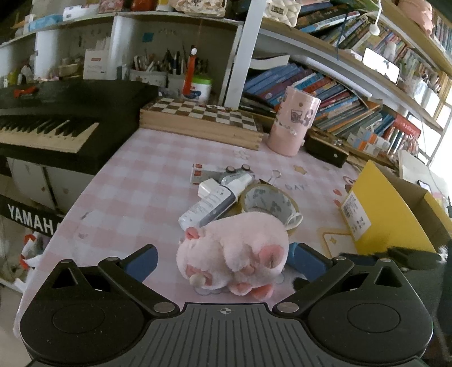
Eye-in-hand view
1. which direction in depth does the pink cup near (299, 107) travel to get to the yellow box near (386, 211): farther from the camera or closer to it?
closer
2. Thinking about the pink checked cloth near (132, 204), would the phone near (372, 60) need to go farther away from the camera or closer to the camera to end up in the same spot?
closer
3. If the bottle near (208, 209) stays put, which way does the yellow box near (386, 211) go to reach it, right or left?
left
